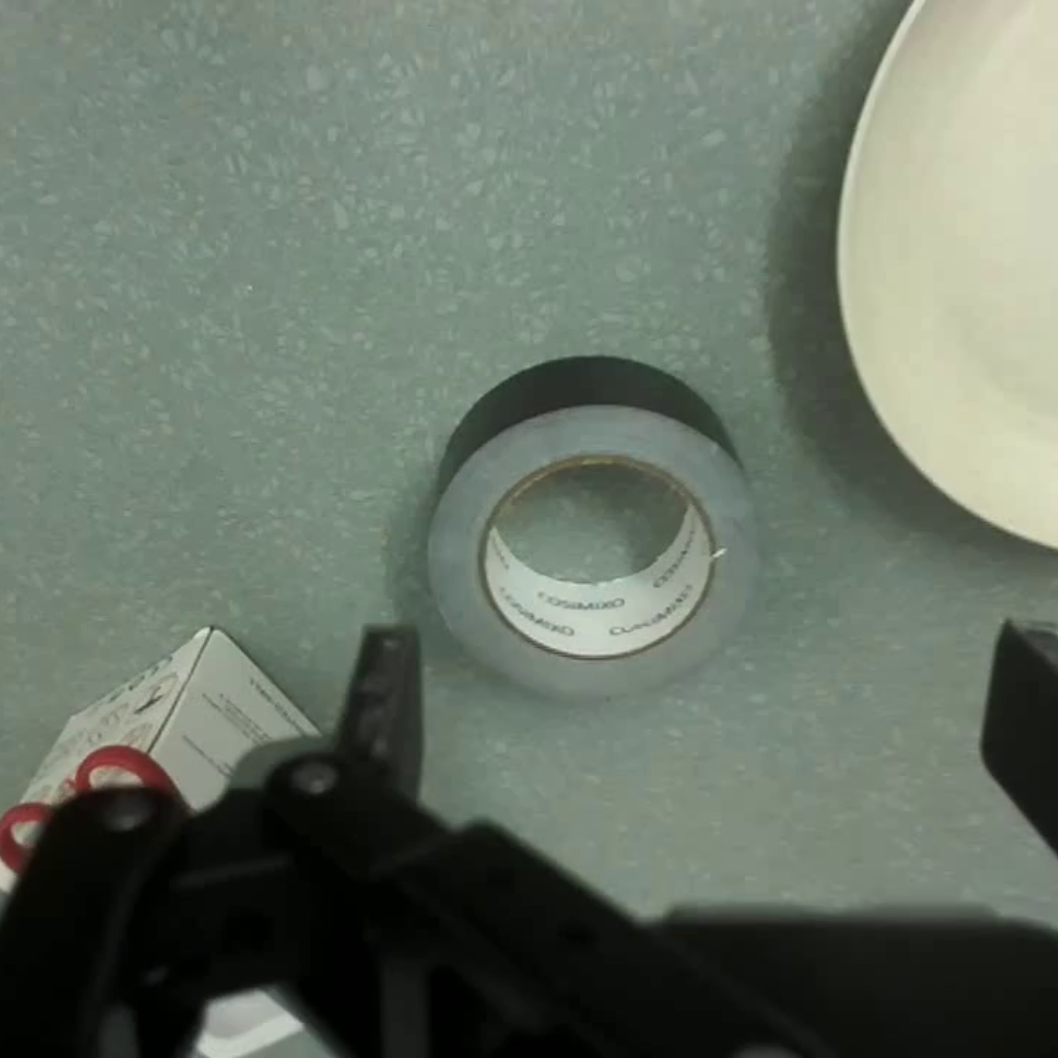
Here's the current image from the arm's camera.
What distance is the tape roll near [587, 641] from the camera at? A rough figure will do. Looking through the camera, the tape roll near [587, 641] is about 40 centimeters away.
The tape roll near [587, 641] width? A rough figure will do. Width-wise, the tape roll near [587, 641] comes in at 11 centimeters.
